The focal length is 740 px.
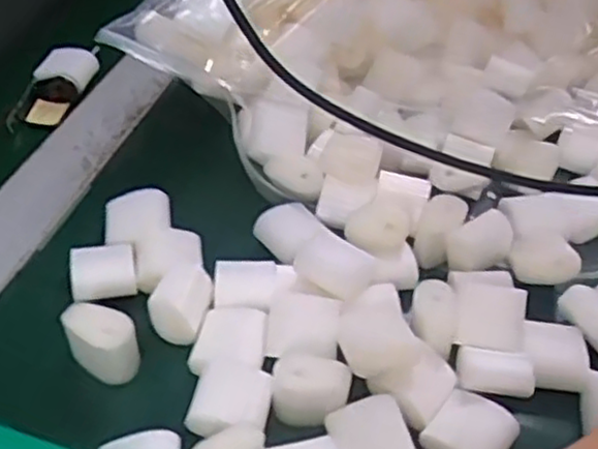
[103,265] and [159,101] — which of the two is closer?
[103,265]

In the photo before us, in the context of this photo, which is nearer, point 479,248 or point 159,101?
point 479,248

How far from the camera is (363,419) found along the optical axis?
0.353m

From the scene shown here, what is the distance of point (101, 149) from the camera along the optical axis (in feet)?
1.662

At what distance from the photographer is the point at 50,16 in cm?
145.6

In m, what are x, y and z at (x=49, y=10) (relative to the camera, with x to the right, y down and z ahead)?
(-0.490, -0.418, 1.445)

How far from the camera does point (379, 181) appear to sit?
18.11 inches

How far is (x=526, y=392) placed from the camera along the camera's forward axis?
0.367m

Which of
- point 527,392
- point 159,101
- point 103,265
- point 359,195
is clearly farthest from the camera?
point 159,101

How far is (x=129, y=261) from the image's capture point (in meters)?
0.422

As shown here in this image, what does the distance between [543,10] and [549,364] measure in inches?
12.28

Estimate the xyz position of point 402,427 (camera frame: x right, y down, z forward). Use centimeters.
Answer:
(4.9, 9.6, 35.1)

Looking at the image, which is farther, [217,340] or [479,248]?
[479,248]

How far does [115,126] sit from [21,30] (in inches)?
42.81

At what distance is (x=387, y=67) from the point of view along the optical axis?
1.733ft

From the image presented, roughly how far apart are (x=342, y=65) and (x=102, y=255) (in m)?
0.221

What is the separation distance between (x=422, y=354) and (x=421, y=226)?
93 millimetres

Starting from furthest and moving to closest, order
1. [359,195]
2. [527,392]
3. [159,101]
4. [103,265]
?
[159,101] > [359,195] > [103,265] > [527,392]

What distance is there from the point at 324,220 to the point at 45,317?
0.170m

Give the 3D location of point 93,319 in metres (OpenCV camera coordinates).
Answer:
(-0.101, 0.046, 0.372)

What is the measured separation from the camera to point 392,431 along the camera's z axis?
1.150 ft

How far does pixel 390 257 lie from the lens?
421 millimetres

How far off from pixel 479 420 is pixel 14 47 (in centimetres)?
140.0
